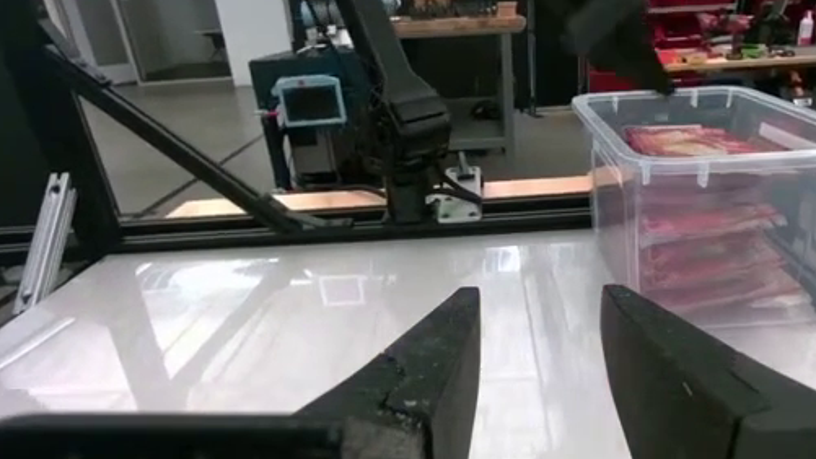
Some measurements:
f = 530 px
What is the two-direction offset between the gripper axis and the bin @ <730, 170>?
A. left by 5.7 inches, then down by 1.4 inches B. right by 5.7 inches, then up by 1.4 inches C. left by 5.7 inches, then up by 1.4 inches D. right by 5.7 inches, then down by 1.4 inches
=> D
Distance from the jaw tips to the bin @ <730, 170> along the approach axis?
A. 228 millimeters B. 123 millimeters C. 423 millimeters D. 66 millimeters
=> A
